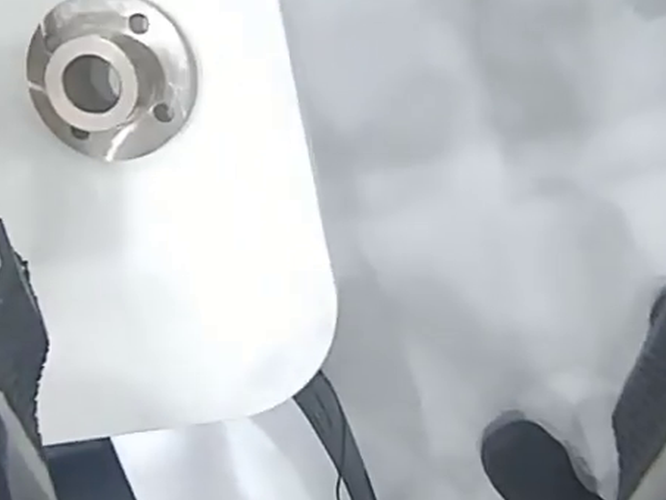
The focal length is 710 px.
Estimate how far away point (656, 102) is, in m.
0.848
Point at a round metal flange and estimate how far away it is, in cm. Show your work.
Position in the image: (106, 63)
Endpoints: (27, 75), (196, 75)
Apparent size = 196 - 27 = 169 px
Real size ~ 5.4 cm
Depth = focal length * real size / apparent size = 710 * 5.4 / 169 = 22.7 cm
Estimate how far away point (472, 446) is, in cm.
96.8
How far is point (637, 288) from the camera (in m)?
0.914
